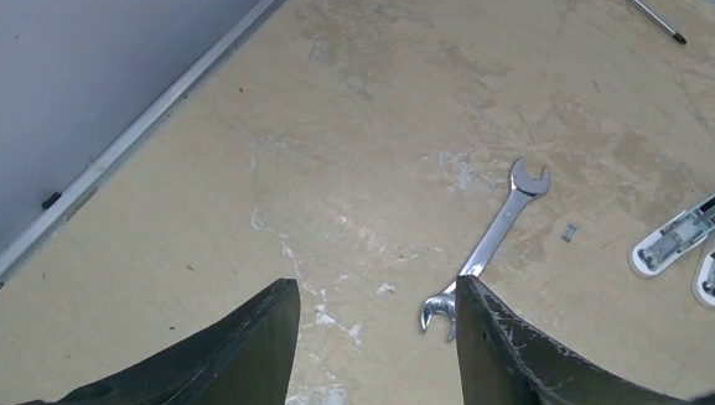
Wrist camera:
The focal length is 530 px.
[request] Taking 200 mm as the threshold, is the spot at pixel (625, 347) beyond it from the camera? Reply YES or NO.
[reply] YES
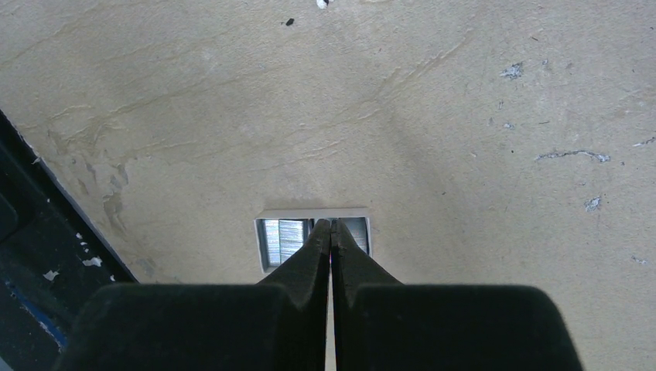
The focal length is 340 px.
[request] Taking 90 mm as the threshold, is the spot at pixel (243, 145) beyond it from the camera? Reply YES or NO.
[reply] YES
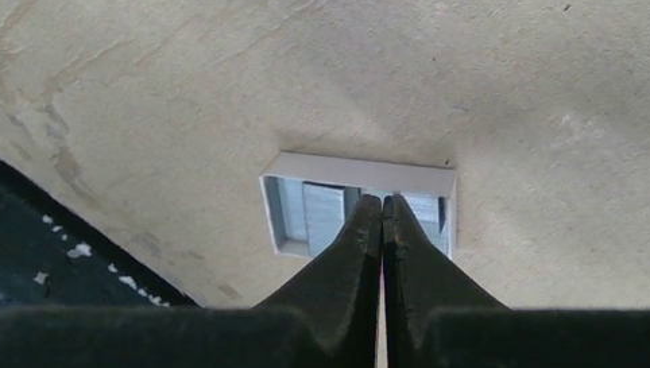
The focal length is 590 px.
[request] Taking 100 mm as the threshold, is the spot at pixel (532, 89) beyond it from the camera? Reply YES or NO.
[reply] YES
